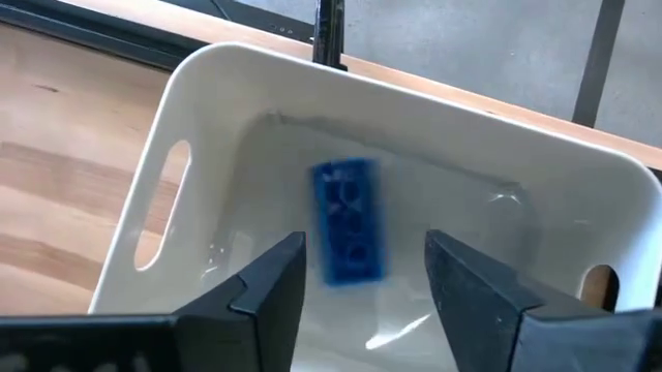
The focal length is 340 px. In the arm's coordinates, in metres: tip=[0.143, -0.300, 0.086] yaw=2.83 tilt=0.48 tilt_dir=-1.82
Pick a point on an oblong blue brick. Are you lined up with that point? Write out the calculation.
Oblong blue brick: pixel (348, 219)
Going straight down, the gripper lands at: (360, 237)
Error right in the image ≈ -0.007 m
Error up in the image ≈ 0.011 m
Image right, in the arm's axes = (cos(yaw), sin(yaw)) = (cos(2.83), sin(2.83)) = (-0.952, 0.307)
Image up, in the arm's axes = (-sin(yaw), cos(yaw)) = (-0.307, -0.952)
Move = error right × image right + error up × image up = -0.007 × (-0.952, 0.307) + 0.011 × (-0.307, -0.952) = (0.003, -0.013) m
Goal = tip + move = (0.143, -0.300) + (0.003, -0.013) = (0.146, -0.313) m
Distance to move = √(0.003² + (-0.013)²) = 0.013 m
Lined up (within 0.02 m)? 0.013 < 0.02, so yes
